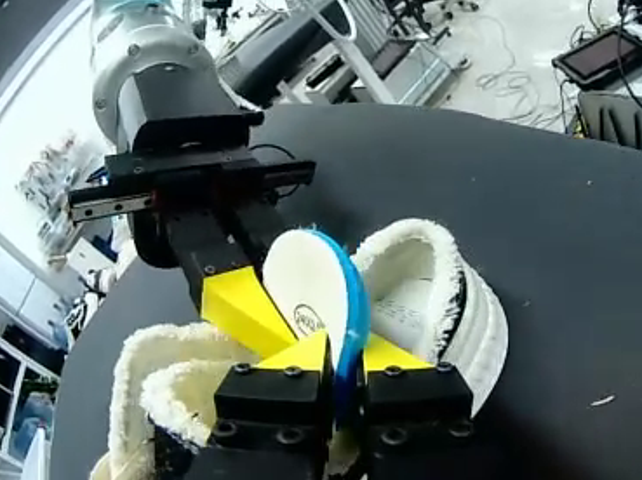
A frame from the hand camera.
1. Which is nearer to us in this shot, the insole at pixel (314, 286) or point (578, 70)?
It's the insole at pixel (314, 286).
